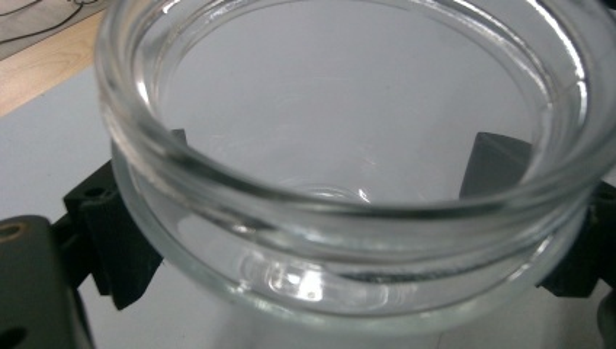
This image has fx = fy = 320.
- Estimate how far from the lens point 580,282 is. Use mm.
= 75
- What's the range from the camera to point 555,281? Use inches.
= 3.0
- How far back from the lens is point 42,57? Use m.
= 0.274
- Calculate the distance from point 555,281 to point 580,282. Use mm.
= 5
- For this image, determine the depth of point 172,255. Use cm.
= 7.0
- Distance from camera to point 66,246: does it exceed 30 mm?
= yes
